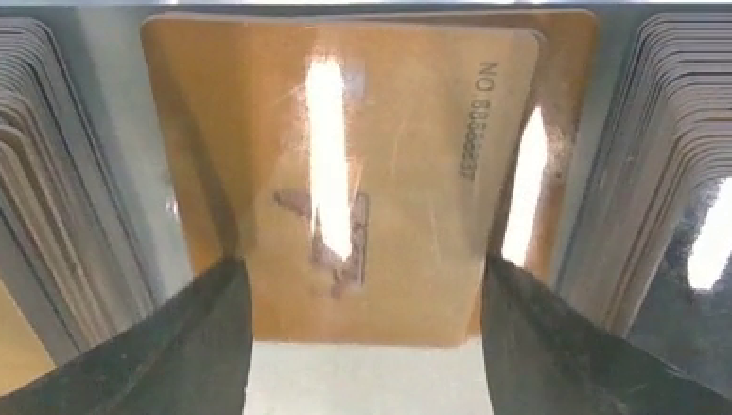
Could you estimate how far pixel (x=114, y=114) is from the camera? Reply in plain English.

Roughly 12.5 centimeters from the viewpoint.

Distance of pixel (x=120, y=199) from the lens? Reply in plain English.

Somewhere near 13.9 centimeters.

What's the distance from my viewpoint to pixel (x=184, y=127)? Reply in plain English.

12.5 centimeters from the camera.

